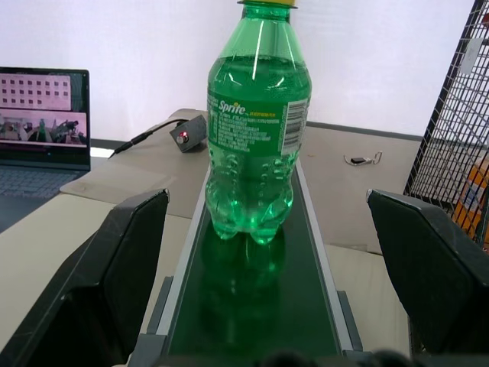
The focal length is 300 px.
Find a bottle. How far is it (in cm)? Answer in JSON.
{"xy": [260, 87], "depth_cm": 16.8}
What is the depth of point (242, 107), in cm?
17.2
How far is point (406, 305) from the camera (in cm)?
8.0
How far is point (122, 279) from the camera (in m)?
0.066
